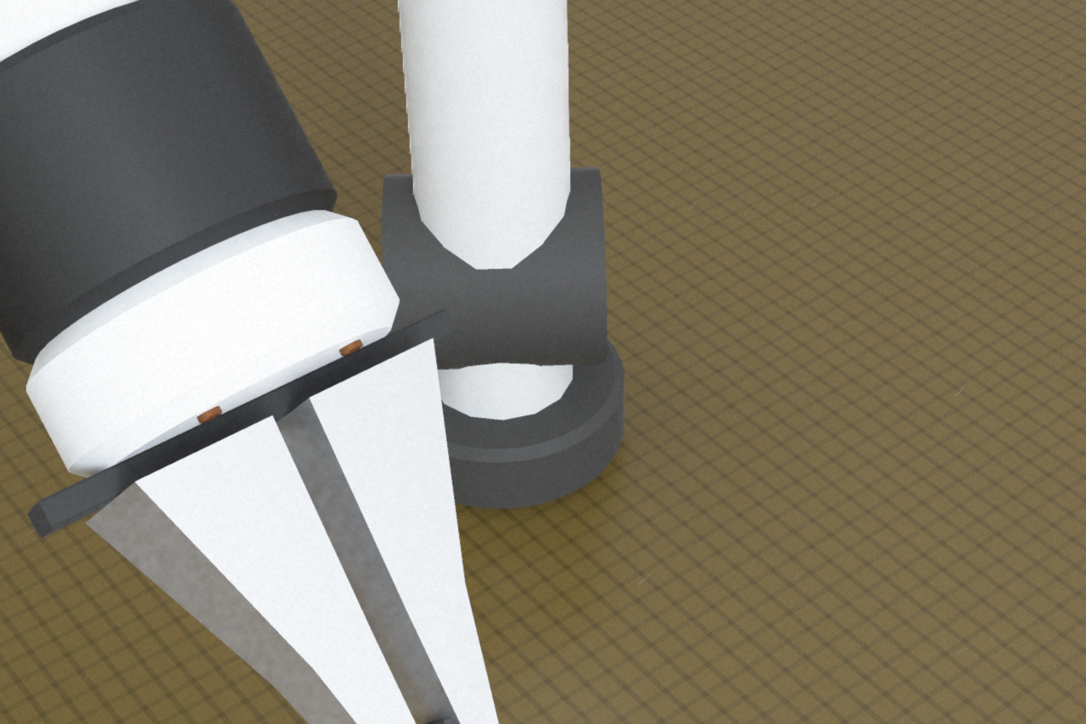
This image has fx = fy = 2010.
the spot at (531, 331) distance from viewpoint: 813 millimeters
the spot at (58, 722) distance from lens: 781 millimeters
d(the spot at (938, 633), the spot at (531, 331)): 203 millimeters
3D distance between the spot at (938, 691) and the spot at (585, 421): 185 millimeters
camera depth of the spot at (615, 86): 1117 millimeters
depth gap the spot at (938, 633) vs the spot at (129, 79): 419 millimeters
